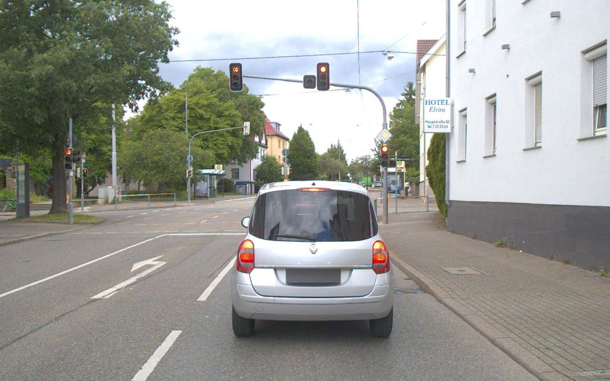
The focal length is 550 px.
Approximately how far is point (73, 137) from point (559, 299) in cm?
2090

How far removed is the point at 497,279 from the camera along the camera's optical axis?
8535 mm

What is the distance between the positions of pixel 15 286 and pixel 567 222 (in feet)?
30.9

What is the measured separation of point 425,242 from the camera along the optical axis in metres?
13.9

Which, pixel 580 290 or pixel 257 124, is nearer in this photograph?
pixel 580 290

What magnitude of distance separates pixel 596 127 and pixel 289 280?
6.88m

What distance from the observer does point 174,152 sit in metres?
50.8

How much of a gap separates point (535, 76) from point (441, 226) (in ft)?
26.7

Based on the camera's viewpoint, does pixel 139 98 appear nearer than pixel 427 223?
No

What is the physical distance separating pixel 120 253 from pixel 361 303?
942cm

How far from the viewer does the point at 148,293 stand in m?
7.98

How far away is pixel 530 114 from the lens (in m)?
11.5

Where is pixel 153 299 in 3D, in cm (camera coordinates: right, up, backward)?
(-203, -140, -751)

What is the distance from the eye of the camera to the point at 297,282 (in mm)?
5211

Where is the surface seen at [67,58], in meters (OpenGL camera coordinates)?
(-9.05, 4.80, -21.28)

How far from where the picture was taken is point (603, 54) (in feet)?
29.3

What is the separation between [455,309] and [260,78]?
16.8 meters

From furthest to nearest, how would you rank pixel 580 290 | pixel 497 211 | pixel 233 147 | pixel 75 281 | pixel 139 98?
pixel 233 147
pixel 139 98
pixel 497 211
pixel 75 281
pixel 580 290

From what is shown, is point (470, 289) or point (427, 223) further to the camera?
point (427, 223)

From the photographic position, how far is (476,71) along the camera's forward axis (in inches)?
575

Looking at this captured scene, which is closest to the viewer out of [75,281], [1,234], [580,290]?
[580,290]

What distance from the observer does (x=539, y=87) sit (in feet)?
37.4

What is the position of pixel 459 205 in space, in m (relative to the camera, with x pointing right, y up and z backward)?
(4.53, -0.40, -16.11)
